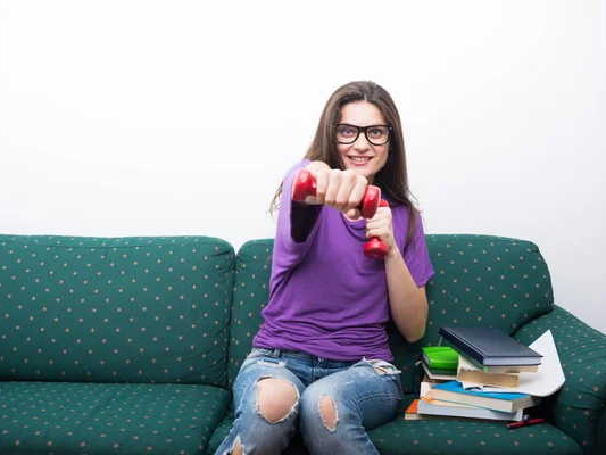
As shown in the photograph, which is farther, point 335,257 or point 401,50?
point 401,50

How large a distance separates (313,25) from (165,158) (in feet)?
2.49

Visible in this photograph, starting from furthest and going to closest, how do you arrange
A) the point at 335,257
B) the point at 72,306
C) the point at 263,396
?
the point at 72,306, the point at 335,257, the point at 263,396

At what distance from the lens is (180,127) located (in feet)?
6.90

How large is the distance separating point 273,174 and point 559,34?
46.7 inches

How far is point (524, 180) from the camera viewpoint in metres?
2.08

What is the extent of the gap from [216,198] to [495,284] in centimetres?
106

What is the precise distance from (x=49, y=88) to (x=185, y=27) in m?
0.59

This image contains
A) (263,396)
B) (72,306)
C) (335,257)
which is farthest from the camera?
(72,306)

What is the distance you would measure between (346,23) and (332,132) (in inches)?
27.4

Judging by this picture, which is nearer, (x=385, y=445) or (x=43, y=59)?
(x=385, y=445)

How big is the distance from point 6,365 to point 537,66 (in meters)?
2.13

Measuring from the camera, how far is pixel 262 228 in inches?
83.4

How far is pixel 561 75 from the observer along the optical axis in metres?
2.06

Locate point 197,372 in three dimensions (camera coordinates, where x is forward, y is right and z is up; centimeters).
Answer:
(177, -34, -47)

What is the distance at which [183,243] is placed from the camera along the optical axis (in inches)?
75.7

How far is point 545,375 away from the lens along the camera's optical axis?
145 centimetres

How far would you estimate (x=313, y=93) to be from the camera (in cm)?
207

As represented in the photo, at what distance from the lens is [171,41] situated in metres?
2.09

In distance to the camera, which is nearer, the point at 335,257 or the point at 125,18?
the point at 335,257

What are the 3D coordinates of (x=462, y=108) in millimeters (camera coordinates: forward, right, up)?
(2070, 599, 447)

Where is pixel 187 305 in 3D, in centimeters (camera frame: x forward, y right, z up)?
(182, -39, -26)

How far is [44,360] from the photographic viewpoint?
5.79 ft
